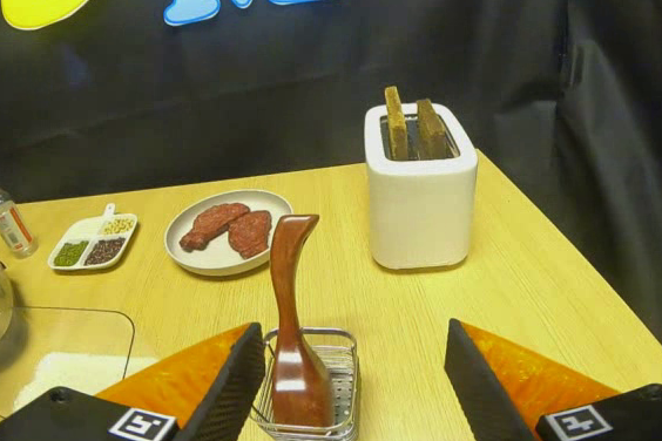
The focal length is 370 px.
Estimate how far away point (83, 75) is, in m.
0.606
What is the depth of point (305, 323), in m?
0.379
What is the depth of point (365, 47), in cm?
71.7
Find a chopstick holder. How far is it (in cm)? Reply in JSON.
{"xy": [310, 425], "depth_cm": 20.7}
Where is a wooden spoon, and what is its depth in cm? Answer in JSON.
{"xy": [292, 307], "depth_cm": 25.7}
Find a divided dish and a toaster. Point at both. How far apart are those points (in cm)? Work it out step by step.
Divided dish: pixel (95, 242), depth: about 51.0 cm
Toaster: pixel (419, 196), depth: about 38.6 cm
Gap across the image: about 50.9 cm
Depth gap = 51.0 - 38.6 = 12.4 cm
Straight-line distance = sqrt(gap across the image^2 + depth gap^2) = sqrt(50.9^2 + 12.4^2) = 52.4 cm
